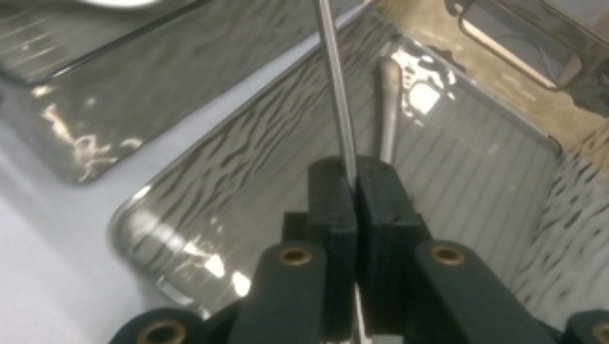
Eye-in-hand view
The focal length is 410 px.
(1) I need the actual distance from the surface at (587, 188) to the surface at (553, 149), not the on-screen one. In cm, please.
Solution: Measured in 3D, the distance from the surface at (587, 188) to the surface at (553, 149) is 8 cm.
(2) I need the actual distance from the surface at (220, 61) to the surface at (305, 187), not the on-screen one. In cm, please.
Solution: Measured in 3D, the distance from the surface at (220, 61) to the surface at (305, 187) is 8 cm.
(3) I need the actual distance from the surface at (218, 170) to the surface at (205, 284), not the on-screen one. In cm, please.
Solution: Measured in 3D, the distance from the surface at (218, 170) to the surface at (205, 284) is 6 cm.
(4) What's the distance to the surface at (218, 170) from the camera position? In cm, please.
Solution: From the lens, the surface at (218, 170) is about 16 cm away.
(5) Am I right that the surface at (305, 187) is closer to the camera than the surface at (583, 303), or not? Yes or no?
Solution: No.
